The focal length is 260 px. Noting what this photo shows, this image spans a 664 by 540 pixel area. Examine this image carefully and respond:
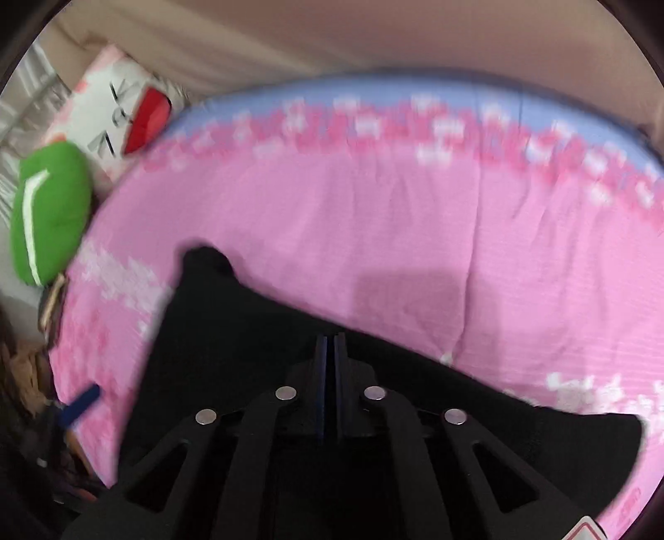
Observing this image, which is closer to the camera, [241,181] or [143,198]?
[241,181]

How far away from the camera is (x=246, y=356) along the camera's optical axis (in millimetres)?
132

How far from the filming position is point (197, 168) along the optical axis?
0.948 ft

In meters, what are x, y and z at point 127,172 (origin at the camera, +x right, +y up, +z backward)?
(-0.505, 0.263, -0.429)

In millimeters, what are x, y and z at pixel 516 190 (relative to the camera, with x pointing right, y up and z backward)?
(141, 70, -154)

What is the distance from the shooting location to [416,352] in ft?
0.414

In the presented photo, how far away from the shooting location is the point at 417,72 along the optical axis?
26.4cm

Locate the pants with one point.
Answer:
(231, 332)

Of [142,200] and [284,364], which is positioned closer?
[284,364]

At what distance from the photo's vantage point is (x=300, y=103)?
0.297 m

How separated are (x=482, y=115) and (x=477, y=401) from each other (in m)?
0.276

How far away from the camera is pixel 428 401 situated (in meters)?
0.100

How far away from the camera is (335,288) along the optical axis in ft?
0.512

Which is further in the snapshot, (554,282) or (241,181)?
(241,181)

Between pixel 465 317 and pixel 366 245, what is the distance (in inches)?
3.03

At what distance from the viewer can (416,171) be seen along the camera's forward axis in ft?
0.606

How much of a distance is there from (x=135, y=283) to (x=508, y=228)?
1.135 feet

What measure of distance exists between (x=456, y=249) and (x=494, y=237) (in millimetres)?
30
